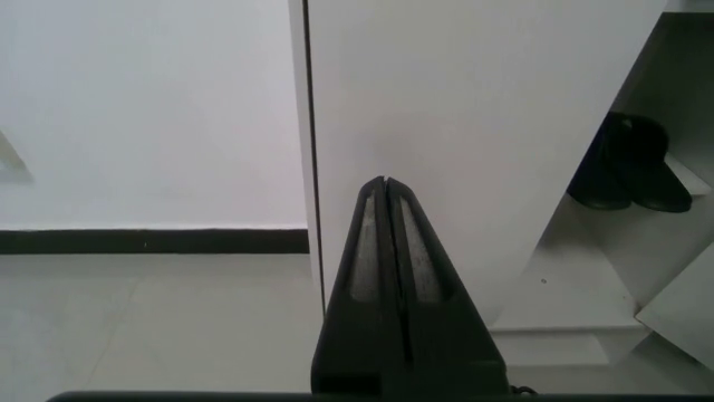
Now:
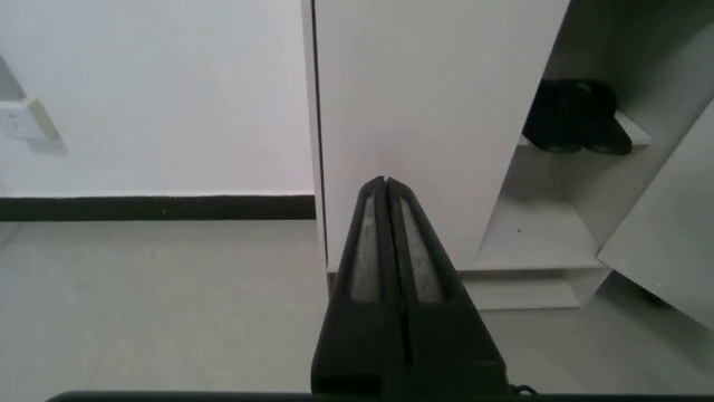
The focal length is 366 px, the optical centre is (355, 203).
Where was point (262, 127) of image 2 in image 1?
[252, 158]
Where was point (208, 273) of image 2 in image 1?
[190, 318]
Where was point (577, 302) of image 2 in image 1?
[608, 360]
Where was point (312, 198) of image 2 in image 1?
[309, 233]
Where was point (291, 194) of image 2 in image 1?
[285, 228]
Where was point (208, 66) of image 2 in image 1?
[188, 91]
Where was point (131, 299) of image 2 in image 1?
[102, 350]
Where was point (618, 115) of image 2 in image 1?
[669, 160]
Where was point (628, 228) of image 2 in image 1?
[680, 292]
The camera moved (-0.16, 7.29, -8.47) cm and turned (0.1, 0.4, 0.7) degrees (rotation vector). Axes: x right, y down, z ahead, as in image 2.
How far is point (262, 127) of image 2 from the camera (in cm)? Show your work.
Match in image 1: (252, 158)
Lens distortion: small
With the camera's turn undone = (252, 158) rotated by (-0.1, -0.4, -0.7) degrees = (249, 160)
Disparity in y = 160 - 127 = 33 px
Pixels from centre = 160 - 203 = -43 px
Depth = (focal length · move down - pixels from centre · move ahead) / disparity = (366 · 7.29 - (-43) · (-8.47)) / 33 = (2668.14 - 364.21) / 33 = 2303.93 / 33 = 69.8 cm
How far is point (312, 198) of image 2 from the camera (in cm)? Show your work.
Match in image 1: (309, 233)
Lens distortion: small
With the camera's turn undone = (309, 233) rotated by (-0.1, -0.4, -0.7) degrees = (307, 234)
Disparity in y = 234 - 198 = 36 px
Pixels from centre = 234 - 203 = 31 px
Depth = (focal length · move down - pixels from centre · move ahead) / disparity = (366 · 7.29 - 31 · (-8.47)) / 36 = (2668.14 - (-262.57)) / 36 = 2930.71 / 36 = 81.4 cm
